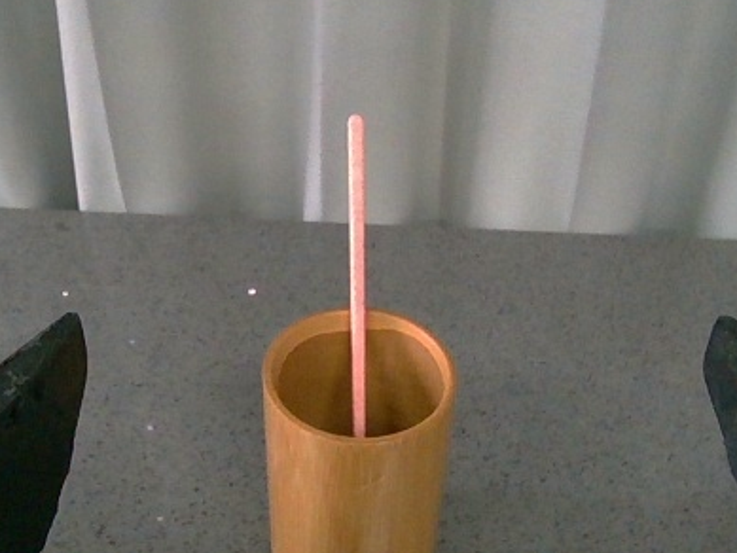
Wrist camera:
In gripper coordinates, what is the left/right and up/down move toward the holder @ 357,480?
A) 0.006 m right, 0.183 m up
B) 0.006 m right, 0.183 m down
B
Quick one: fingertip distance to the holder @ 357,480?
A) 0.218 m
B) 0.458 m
A
